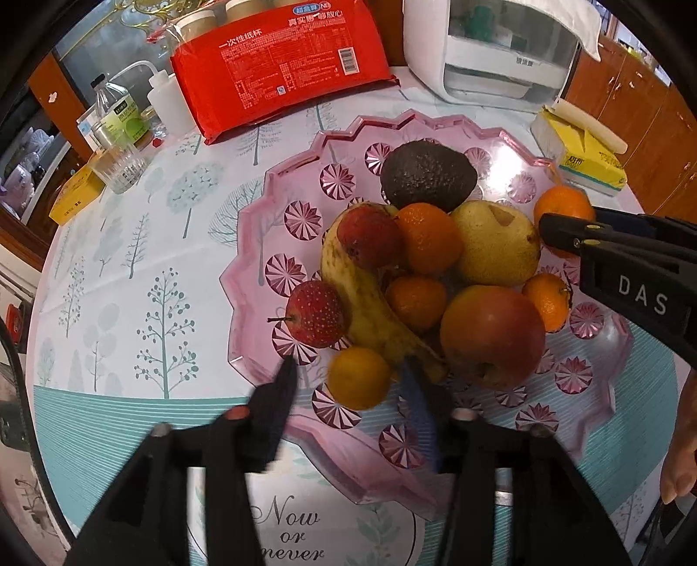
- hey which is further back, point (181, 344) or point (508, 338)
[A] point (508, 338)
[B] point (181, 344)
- B
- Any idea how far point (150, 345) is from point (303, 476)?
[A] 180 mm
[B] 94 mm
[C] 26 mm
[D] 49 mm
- A
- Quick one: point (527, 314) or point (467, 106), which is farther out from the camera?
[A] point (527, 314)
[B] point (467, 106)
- B
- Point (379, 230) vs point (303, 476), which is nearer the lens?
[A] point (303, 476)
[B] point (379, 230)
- B
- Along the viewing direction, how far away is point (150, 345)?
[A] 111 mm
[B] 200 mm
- B
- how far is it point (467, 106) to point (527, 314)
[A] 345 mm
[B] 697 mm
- A
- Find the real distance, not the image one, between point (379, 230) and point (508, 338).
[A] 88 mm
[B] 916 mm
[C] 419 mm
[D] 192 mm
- A
